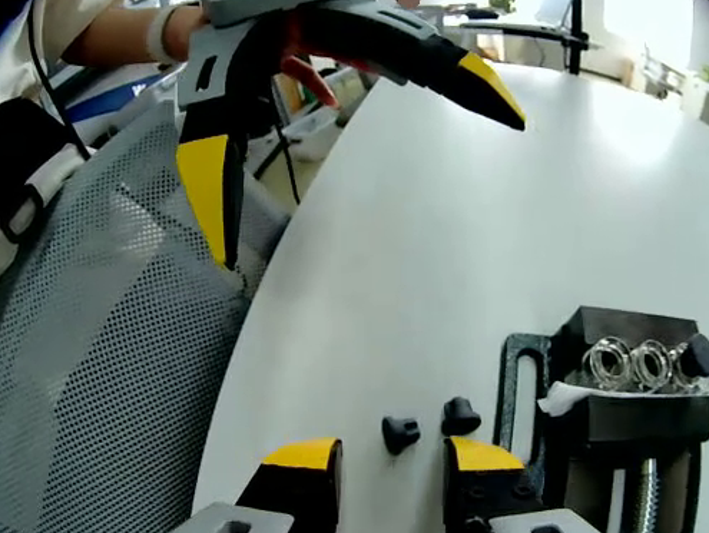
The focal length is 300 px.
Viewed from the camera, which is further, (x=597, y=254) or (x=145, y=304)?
(x=145, y=304)

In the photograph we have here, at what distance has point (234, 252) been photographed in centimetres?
9.9

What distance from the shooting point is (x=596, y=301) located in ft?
0.478

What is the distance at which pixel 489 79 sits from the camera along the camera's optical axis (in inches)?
4.88

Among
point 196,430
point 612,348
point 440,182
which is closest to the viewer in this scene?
point 612,348

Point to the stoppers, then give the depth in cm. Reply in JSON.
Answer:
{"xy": [398, 431], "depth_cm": 11.9}

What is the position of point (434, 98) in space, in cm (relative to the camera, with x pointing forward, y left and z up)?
(38.8, -11.0, 25.1)

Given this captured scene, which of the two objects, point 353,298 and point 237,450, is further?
point 353,298

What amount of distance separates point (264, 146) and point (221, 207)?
6.957 feet

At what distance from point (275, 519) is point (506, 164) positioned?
0.301m

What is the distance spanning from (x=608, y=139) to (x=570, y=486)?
1.290 feet

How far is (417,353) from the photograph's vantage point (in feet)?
0.514

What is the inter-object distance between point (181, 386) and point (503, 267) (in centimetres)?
24.4

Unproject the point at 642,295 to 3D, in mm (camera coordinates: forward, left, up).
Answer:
(136, -194, -14)

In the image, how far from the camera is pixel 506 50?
2234 millimetres

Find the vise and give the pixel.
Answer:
(635, 413)

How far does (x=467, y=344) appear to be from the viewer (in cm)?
15.3

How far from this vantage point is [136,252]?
0.642 feet

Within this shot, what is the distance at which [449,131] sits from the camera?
308mm
